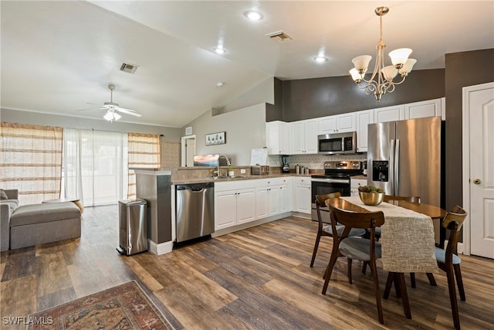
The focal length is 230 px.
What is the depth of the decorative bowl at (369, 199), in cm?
223.2
